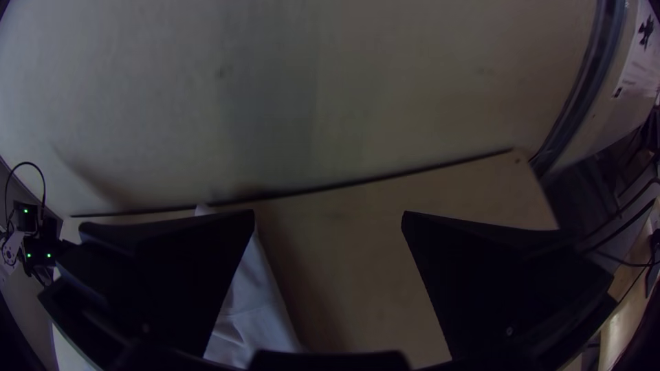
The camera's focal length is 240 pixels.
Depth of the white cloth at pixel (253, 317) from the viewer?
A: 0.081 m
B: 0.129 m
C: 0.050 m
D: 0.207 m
D
